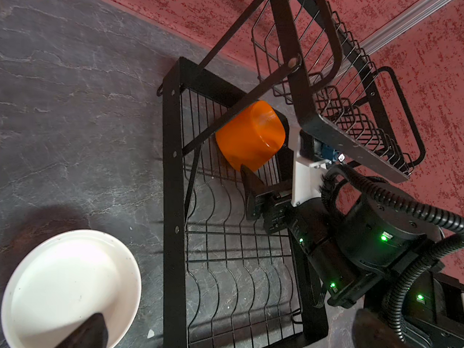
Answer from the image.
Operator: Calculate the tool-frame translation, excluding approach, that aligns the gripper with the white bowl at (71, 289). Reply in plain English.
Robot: Move the gripper 16.5 cm left and 12.3 cm down.
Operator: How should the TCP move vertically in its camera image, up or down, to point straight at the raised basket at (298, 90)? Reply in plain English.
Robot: Up, toward the raised basket at (298, 90).
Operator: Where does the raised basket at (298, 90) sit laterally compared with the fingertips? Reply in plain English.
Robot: Something like 5.9 cm right.
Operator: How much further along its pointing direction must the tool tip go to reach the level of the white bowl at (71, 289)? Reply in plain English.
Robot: 12.8 cm or so.
